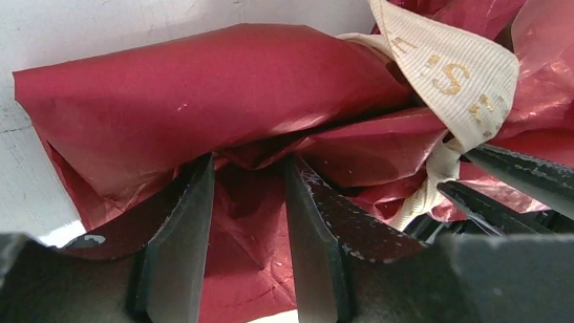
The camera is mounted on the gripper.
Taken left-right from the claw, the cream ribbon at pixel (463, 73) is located 6.2 centimetres right.
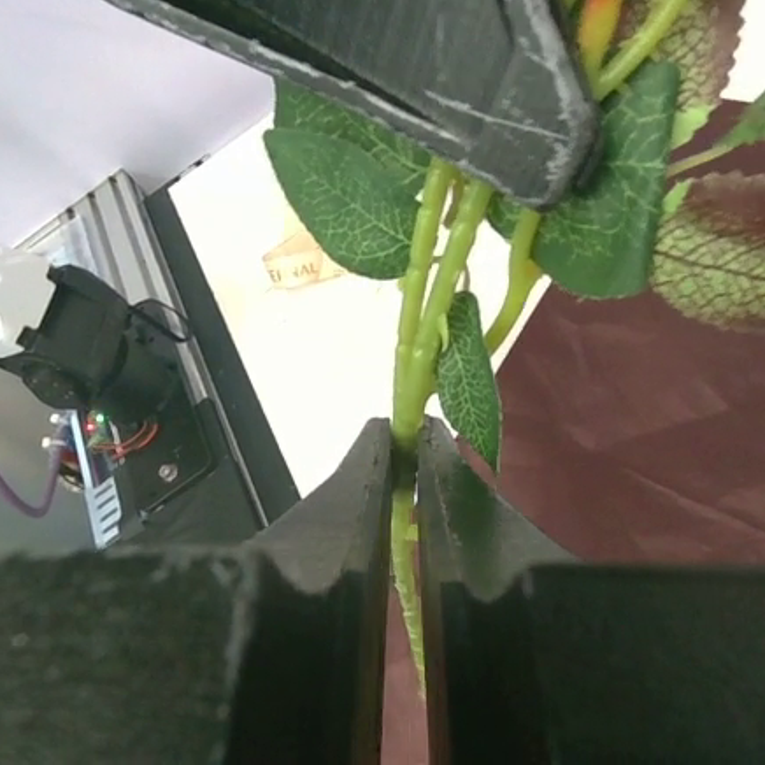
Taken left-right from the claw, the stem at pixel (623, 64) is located 2.9 centimetres right.
